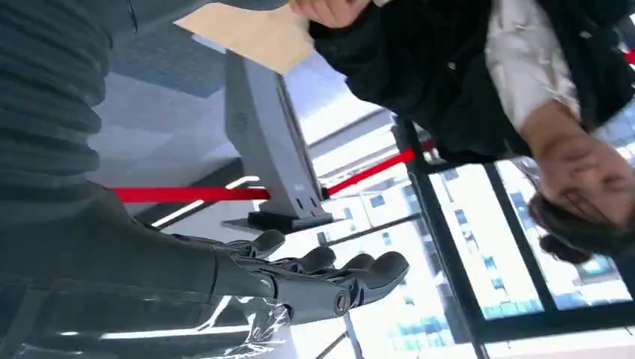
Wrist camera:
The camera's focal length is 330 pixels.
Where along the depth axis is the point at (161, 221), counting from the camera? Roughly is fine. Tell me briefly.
Estimated at 4203 millimetres.

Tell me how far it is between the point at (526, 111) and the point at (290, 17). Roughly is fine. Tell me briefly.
Roughly 512 millimetres in a straight line.

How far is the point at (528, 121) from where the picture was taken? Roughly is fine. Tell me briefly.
The depth is 665 millimetres.

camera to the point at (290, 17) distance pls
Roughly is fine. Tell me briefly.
The camera is 528 millimetres from the point at (290, 17).

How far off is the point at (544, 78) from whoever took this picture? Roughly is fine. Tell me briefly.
I'd say 658 millimetres.

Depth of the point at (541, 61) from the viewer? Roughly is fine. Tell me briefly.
I'd estimate 663 millimetres.

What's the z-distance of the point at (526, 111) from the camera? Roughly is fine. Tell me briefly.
Maybe 666 millimetres.

